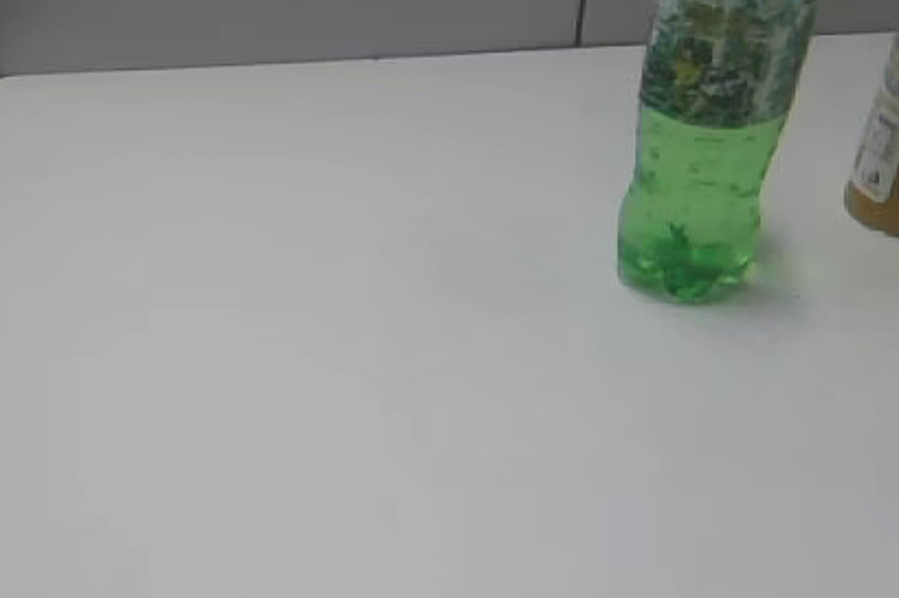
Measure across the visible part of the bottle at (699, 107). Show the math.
Real size ≈ 5.2 cm
Opposite edges: (640, 97), (783, 122)
Size in the image = √((783 − 640)² + (122 − 97)²) = 145 px
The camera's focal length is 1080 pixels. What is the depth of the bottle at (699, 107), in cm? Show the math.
Distance from the camera = focal length × real size / size in the image = 1080 × 5.2 / 145 = 38.7 cm
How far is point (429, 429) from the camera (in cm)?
42.2
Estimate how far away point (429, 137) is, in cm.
56.8
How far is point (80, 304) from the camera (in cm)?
48.3
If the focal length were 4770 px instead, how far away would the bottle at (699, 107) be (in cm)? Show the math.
Distance from the camera = focal length × real size / size in the image = 4770 × 5.2 / 145 = 171.1 cm
